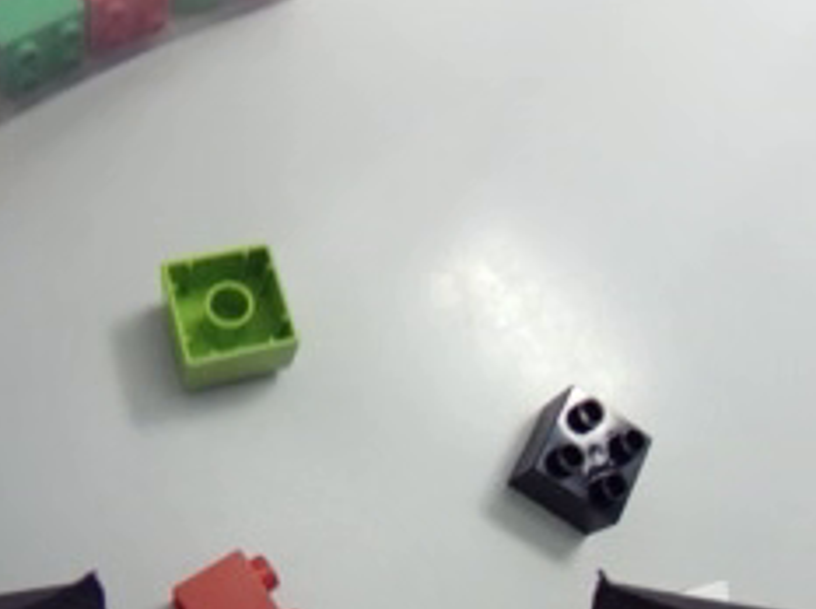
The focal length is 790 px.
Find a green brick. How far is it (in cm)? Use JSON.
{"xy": [232, 334], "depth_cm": 21.5}
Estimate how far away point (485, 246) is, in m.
0.264
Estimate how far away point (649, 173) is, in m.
0.294
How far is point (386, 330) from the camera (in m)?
0.245
